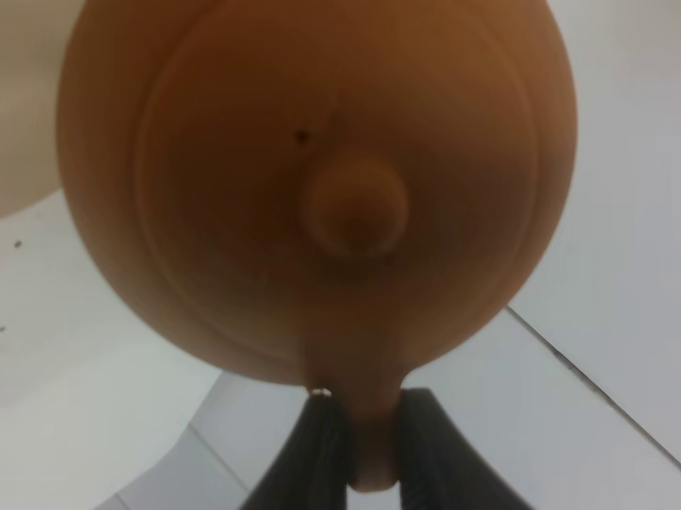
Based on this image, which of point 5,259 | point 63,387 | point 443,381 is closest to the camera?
point 5,259

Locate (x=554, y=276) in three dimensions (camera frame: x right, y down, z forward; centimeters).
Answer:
(14.8, 1.4, 45.6)

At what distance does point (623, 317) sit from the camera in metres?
0.437

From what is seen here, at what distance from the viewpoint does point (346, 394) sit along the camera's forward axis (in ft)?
0.377

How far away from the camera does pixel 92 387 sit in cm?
40.9

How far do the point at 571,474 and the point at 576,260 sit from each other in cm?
16.5

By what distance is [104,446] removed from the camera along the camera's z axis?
20.34 inches

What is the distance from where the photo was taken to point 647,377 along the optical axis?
43.8cm

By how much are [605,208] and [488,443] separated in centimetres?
21.2

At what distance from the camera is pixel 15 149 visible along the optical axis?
0.689 ft

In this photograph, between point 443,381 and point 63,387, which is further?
point 443,381

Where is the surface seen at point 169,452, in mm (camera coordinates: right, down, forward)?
(-188, 213, 707)

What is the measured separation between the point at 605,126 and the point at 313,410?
14.51 inches

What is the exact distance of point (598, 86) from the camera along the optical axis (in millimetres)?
410

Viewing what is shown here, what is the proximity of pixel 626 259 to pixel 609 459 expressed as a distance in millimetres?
148

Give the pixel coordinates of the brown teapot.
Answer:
[320, 180]

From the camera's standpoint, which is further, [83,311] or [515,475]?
[515,475]

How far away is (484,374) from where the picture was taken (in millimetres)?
509
